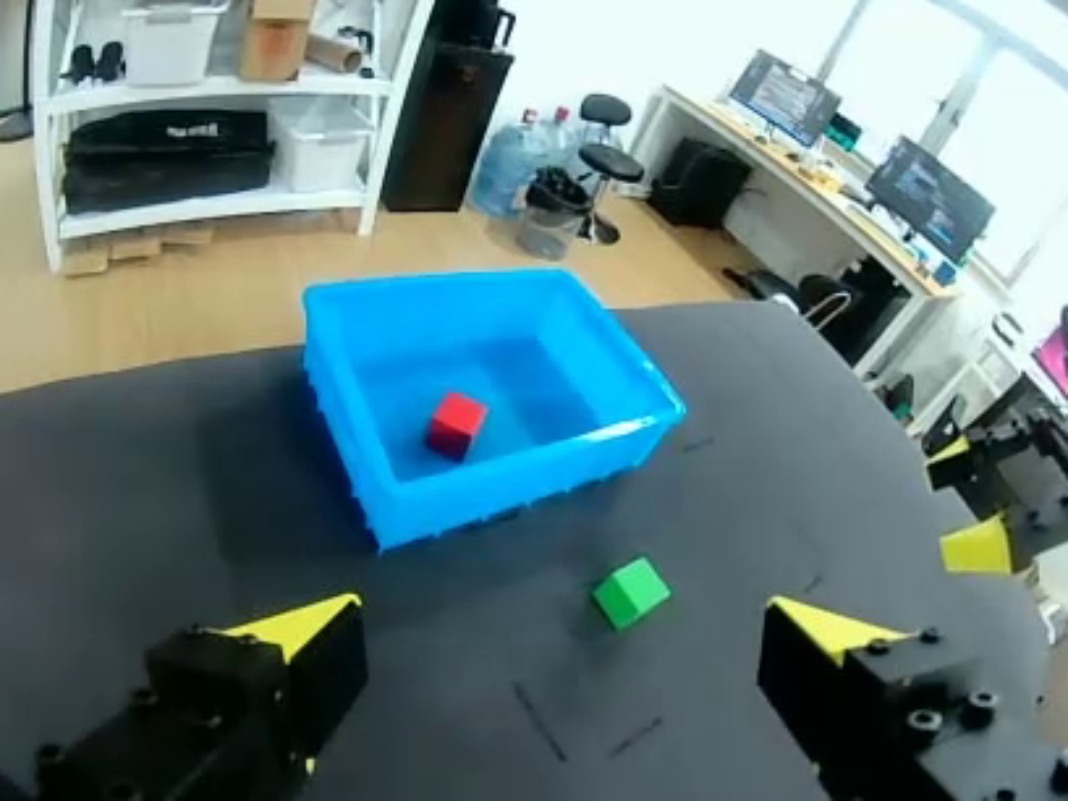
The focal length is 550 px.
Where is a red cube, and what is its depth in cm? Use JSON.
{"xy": [454, 425], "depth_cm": 34.6}
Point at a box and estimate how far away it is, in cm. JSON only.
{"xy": [383, 469], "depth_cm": 25.8}
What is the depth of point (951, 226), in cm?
204.2
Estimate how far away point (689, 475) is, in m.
0.450
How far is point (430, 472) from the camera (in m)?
0.350
